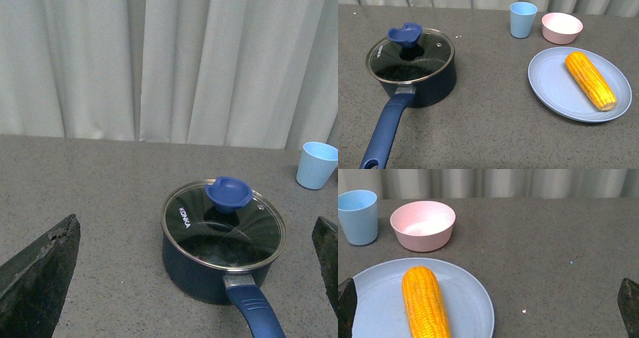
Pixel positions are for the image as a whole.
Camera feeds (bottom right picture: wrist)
In the gripper's frame, the corn located at x=427, y=319 sits relative to its pointing line, up or down, at 22.7 centimetres down.
With respect to the fingers, the corn located at x=427, y=319 is located on the left.
Along the tool axis, the corn located at x=427, y=319 sits beyond the tool tip by 19.0 centimetres.
